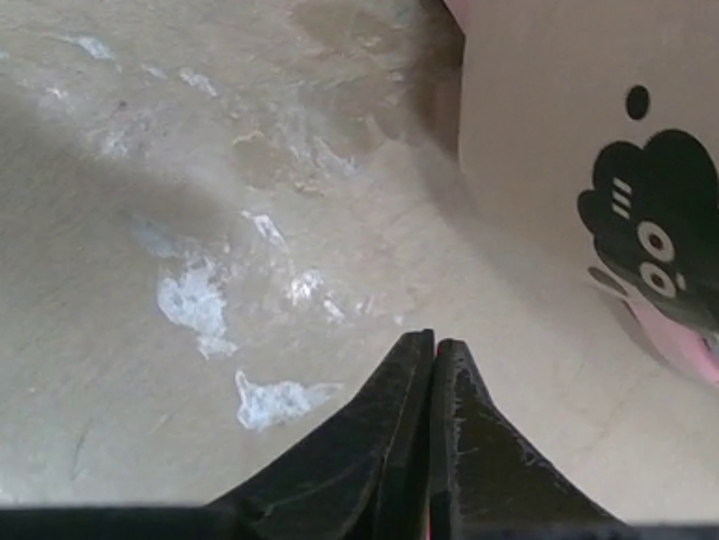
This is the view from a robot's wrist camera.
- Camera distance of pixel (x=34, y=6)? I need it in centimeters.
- about 16.8 cm
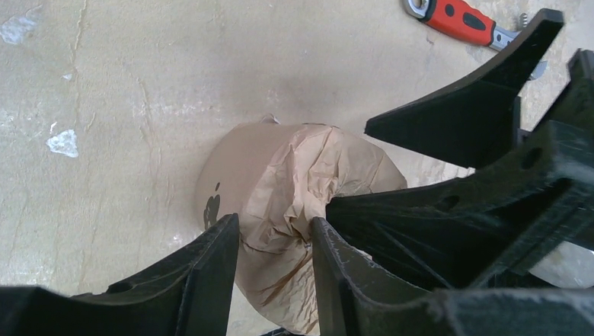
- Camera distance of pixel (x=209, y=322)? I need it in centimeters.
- about 9.1 cm
